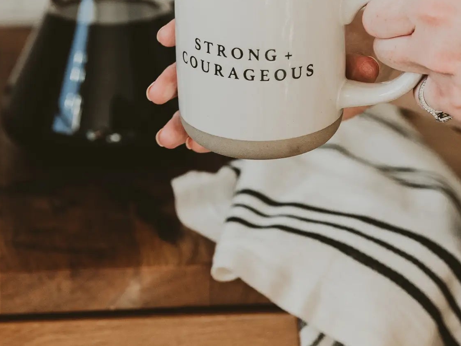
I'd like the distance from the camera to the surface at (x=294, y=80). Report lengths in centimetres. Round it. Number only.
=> 51
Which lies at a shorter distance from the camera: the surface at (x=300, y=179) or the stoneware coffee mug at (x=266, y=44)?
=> stoneware coffee mug at (x=266, y=44)
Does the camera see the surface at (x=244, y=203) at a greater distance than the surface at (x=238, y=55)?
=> Yes.
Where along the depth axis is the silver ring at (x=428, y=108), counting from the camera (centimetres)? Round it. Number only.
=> 55
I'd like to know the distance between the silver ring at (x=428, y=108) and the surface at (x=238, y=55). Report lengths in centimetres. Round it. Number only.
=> 10
